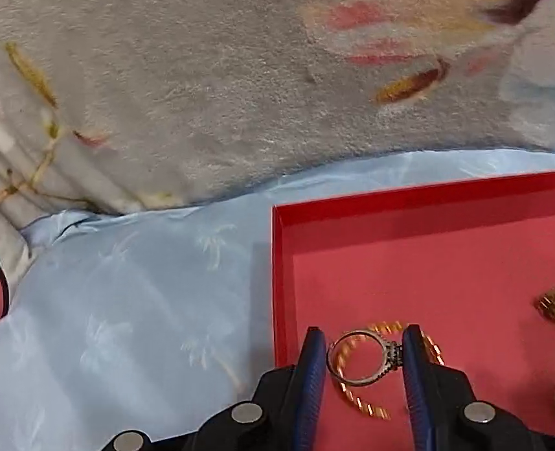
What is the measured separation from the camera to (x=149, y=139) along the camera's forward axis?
31.1 centimetres

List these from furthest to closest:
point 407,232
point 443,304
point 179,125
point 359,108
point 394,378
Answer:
point 179,125 → point 359,108 → point 407,232 → point 443,304 → point 394,378

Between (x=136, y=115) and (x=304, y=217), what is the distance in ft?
0.52

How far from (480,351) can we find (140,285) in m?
0.24

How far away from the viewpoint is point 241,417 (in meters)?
0.08

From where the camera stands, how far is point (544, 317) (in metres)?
0.20

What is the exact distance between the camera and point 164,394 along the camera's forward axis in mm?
229

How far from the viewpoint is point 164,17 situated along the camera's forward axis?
226 millimetres

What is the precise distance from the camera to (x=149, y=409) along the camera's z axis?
22.3 cm

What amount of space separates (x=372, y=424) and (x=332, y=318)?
0.07m

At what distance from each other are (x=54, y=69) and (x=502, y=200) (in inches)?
13.41

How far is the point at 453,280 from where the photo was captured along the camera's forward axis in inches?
9.17

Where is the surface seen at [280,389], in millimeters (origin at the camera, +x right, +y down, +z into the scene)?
(0, 40, 92)

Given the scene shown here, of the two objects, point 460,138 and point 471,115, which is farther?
point 460,138

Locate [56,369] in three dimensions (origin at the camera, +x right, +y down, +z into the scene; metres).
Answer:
(-0.168, 0.101, 0.247)

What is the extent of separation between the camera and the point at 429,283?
236mm

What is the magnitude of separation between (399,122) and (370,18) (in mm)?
90

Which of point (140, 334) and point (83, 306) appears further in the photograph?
point (83, 306)

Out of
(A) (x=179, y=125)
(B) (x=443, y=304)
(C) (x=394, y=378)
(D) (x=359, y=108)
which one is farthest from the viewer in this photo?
(A) (x=179, y=125)

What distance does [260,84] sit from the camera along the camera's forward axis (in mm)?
268

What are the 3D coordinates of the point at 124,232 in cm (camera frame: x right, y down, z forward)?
(-14.2, 0.6, 34.8)

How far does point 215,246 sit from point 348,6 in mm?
196
